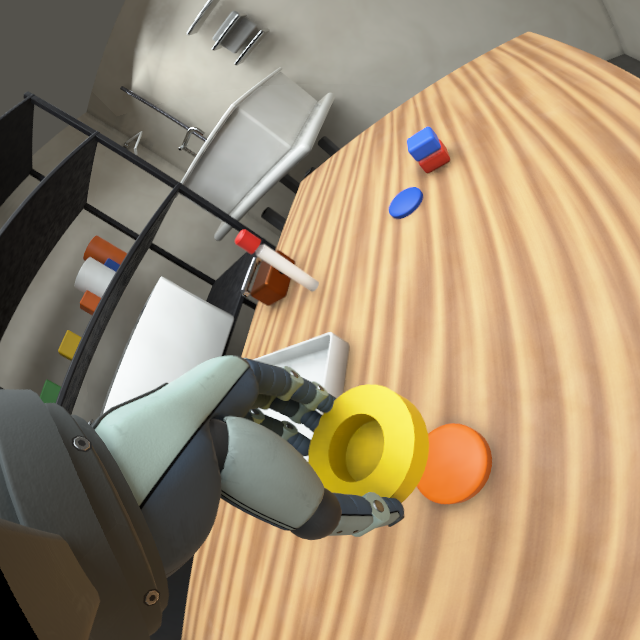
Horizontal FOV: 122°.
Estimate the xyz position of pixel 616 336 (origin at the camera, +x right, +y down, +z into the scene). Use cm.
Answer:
(22.6, 1.3, 15.0)

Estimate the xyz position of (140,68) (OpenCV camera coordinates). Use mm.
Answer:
(-1416, -1984, 1476)

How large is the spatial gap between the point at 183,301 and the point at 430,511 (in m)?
1.056

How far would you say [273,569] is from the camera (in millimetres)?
285

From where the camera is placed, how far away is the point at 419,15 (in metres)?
1.074

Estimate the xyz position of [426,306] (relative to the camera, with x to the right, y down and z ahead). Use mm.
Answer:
(119, -15, 322)

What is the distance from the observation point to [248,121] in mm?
1149

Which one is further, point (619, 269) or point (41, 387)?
point (41, 387)

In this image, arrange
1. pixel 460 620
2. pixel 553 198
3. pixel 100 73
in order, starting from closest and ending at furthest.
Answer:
1. pixel 460 620
2. pixel 553 198
3. pixel 100 73

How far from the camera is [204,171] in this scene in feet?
4.662

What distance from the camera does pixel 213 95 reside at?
68.79 inches

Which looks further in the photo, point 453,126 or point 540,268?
point 453,126

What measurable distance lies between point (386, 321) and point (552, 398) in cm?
21.5

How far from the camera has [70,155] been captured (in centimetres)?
90.8

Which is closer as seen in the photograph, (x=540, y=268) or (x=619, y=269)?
(x=619, y=269)

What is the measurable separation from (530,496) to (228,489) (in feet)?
0.699

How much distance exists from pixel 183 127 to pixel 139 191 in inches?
25.59

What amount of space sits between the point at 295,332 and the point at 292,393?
1.190ft

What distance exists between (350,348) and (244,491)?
0.324 metres

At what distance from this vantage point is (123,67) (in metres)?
1.439

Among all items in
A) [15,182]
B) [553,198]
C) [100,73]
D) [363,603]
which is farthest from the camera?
[100,73]

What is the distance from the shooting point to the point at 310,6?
1130 millimetres

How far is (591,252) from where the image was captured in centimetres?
18.8
